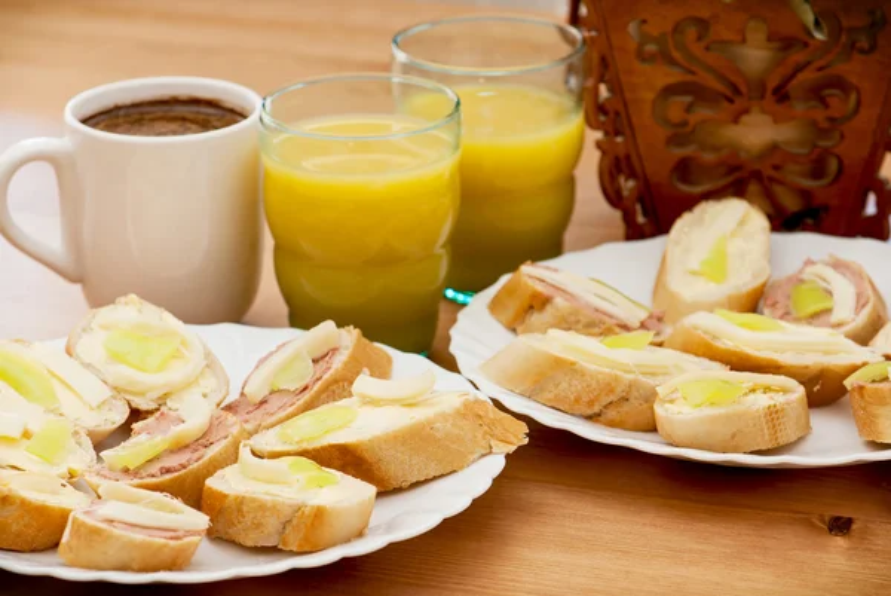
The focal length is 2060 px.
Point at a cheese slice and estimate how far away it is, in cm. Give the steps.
Position in the image: (593, 293)
Opposite edges: (523, 265), (646, 317)
Size in the image = √((646 − 523)² + (317 − 265)²) = 134 px
Actual size ≈ 5.3 cm
Distance = focal length × actual size ÷ size in the image = 2060 × 5.3 ÷ 134 = 81.5 cm
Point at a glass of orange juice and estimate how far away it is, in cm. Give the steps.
Position in the image: (505, 135)
Opposite edges: (496, 17), (514, 266)
Size in the image = √((514 − 496)² + (266 − 17)²) = 250 px
Actual size ≈ 10.6 cm
Distance = focal length × actual size ÷ size in the image = 2060 × 10.6 ÷ 250 = 87.3 cm
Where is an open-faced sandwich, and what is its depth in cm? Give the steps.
Position in the image: (395, 431)
Opposite edges: (250, 443), (526, 428)
Size in the image = √((526 − 250)² + (443 − 428)²) = 276 px
Actual size ≈ 9.5 cm
Distance = focal length × actual size ÷ size in the image = 2060 × 9.5 ÷ 276 = 70.9 cm
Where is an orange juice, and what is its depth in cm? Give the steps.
Position in the image: (364, 225)
Opposite edges: (343, 118), (385, 341)
Size in the image = √((385 − 343)² + (341 − 118)²) = 227 px
Actual size ≈ 8.8 cm
Distance = focal length × actual size ÷ size in the image = 2060 × 8.8 ÷ 227 = 79.9 cm
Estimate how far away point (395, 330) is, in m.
0.825
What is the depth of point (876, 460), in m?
0.715
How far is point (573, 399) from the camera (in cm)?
74.6
